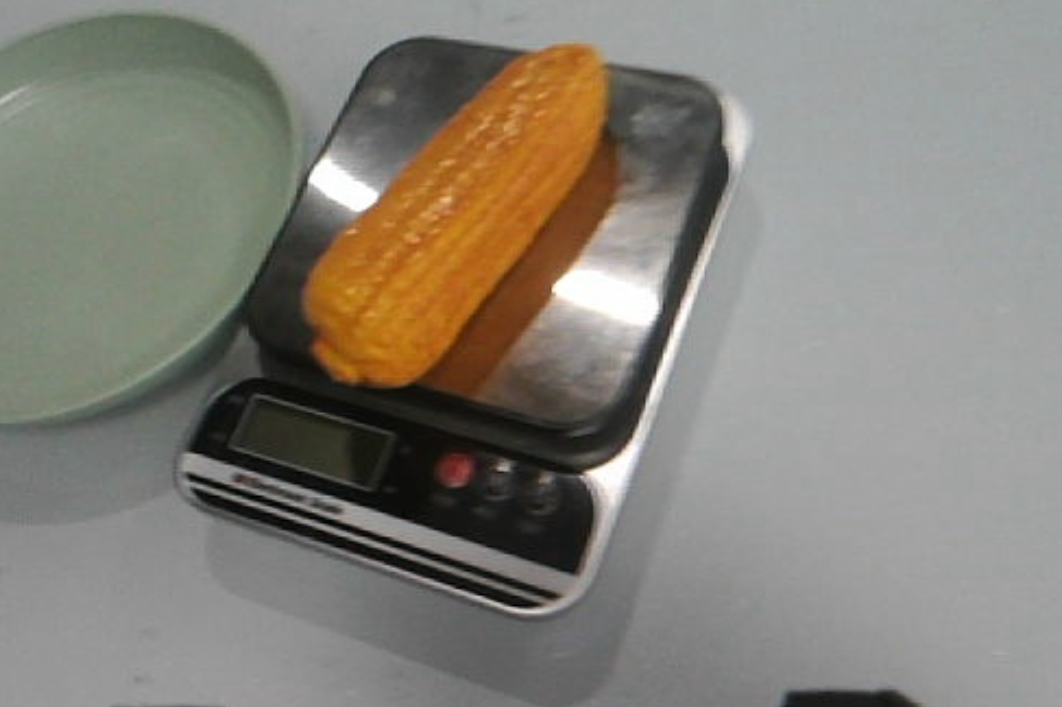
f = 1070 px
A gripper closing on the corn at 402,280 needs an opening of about 4.3 centimetres.
